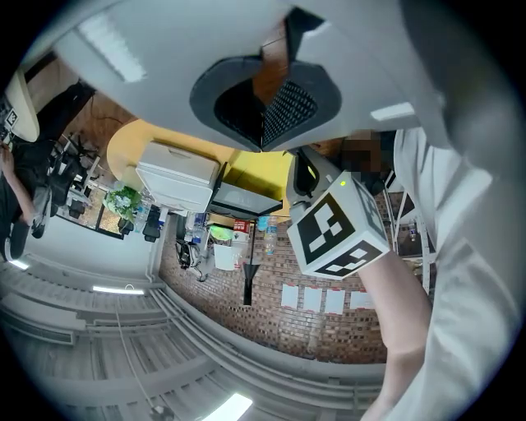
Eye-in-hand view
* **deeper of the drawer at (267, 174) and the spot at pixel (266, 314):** The spot at pixel (266, 314).
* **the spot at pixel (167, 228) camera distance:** 12 feet.
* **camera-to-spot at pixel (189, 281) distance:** 8 feet.
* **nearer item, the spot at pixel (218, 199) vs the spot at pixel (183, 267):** The spot at pixel (218, 199).
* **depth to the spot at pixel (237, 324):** 5 feet.
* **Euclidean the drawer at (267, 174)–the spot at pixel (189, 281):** 10 feet.
